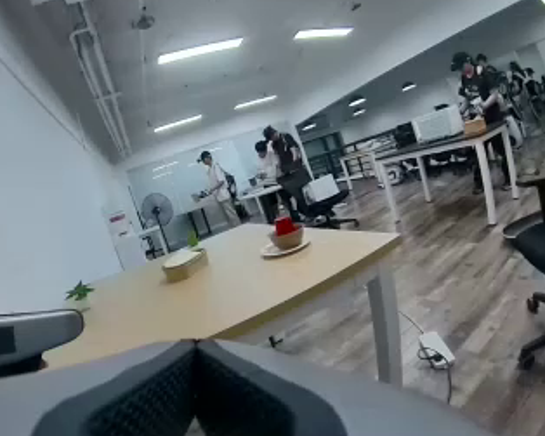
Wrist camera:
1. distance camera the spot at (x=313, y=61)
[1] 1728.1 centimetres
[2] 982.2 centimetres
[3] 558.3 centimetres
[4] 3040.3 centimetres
[3]
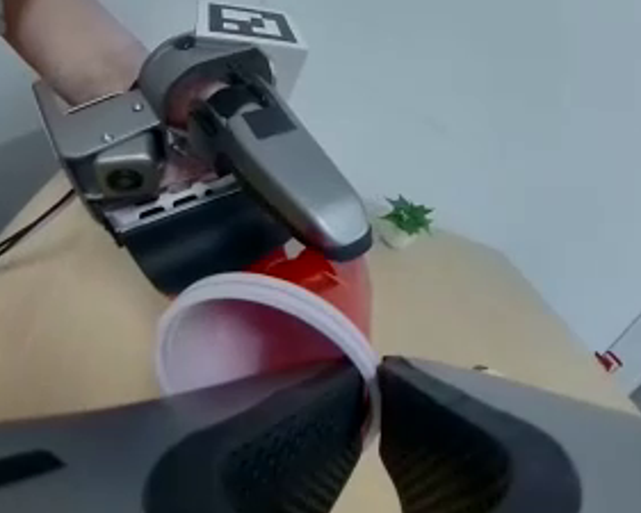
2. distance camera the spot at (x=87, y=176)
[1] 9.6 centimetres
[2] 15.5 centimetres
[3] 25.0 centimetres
[2]
